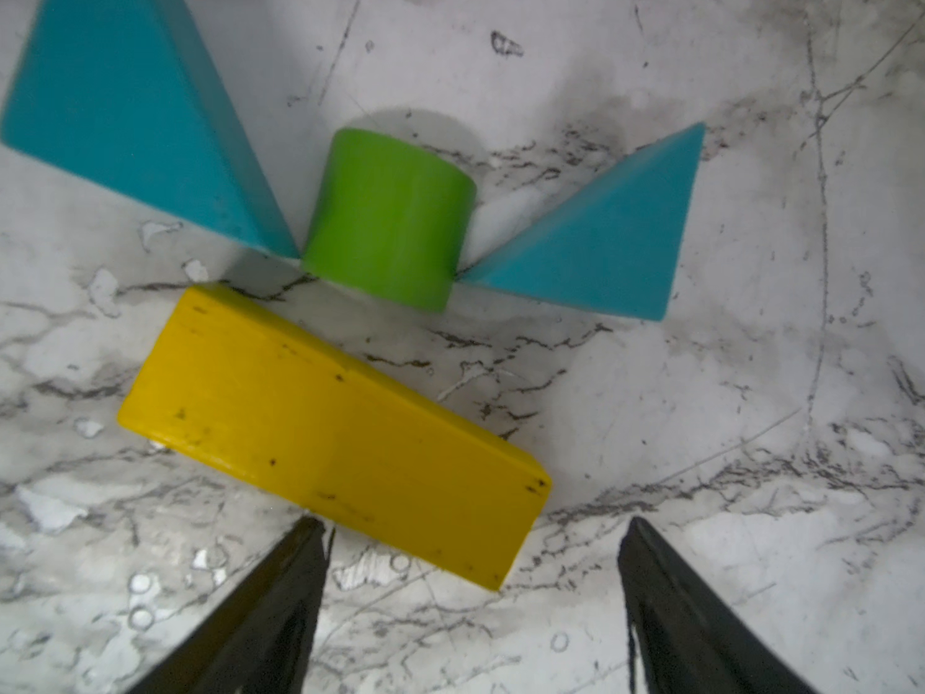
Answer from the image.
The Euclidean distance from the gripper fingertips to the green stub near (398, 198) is 0.075 m.
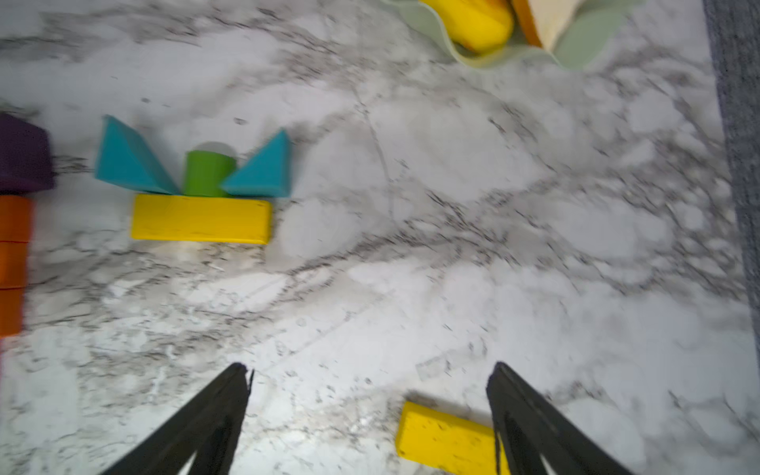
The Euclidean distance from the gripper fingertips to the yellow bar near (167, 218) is 0.179 m.
